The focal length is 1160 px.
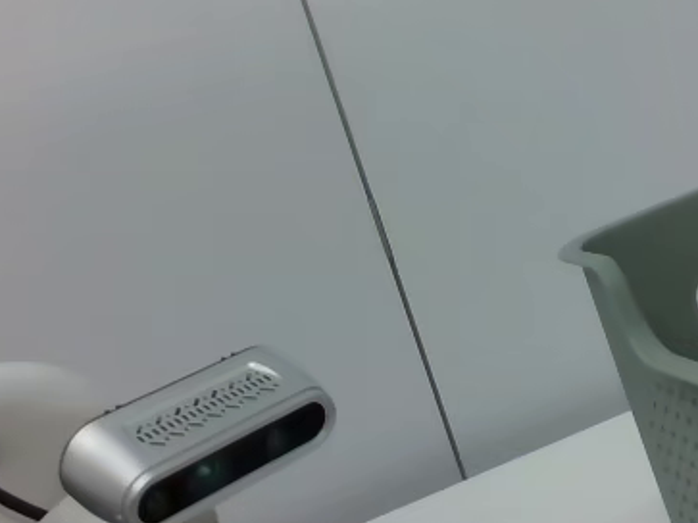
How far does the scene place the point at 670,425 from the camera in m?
0.456

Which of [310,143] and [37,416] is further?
[310,143]

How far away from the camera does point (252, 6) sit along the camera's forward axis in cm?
81.2

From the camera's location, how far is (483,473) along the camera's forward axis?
84.9 cm

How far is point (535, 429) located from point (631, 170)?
213 mm

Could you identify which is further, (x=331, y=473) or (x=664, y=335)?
(x=331, y=473)

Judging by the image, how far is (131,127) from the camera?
0.806 metres

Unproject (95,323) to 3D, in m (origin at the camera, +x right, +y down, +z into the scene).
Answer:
(-0.175, 0.043, 0.817)

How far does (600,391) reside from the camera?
89.8 cm

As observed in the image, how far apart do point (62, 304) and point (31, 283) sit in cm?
2.5

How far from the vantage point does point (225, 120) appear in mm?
818

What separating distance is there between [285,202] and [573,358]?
25.5cm

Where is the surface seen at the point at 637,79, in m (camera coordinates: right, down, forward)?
(0.219, -0.138, 0.875)

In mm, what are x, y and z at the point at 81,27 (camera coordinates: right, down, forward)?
(-178, -157, 792)

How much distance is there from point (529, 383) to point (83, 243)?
1.134 ft

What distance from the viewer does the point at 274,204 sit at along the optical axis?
83.3 cm

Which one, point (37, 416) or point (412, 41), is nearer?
point (37, 416)

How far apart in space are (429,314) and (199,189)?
193 millimetres

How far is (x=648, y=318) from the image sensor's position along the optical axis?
1.739 ft

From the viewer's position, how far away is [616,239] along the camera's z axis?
0.522m

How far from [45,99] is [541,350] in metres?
0.403
